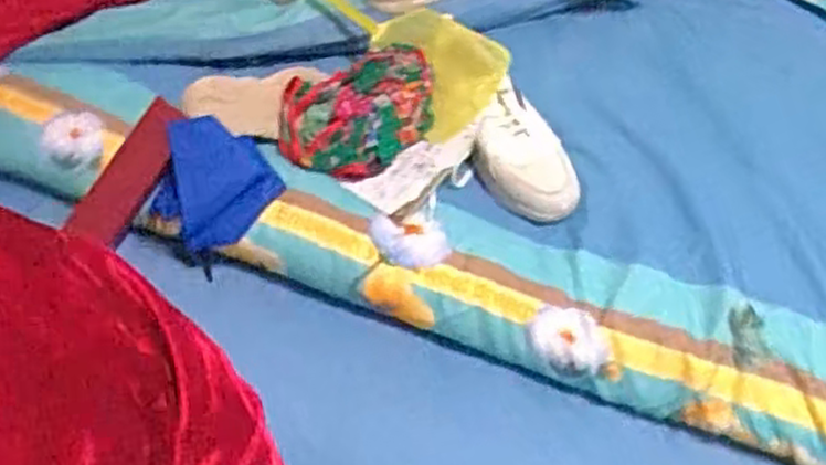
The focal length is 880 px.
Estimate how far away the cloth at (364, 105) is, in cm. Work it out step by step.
Edge pixels: (279, 113), (433, 113)
Physical span ≈ 17.8 cm
Span in the image = 433 - 279 = 154 px
Distance = focal length × physical span / span in the image = 880 × 17.8 / 154 = 101.7 cm
